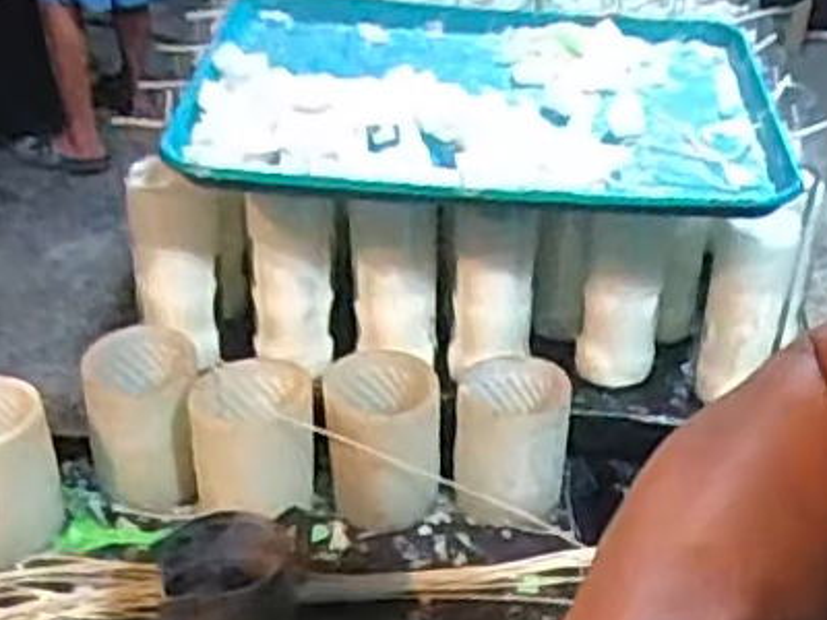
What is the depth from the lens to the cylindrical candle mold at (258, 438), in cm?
89.7
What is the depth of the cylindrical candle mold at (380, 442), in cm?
90.9
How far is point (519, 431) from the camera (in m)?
0.882
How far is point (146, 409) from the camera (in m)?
0.860
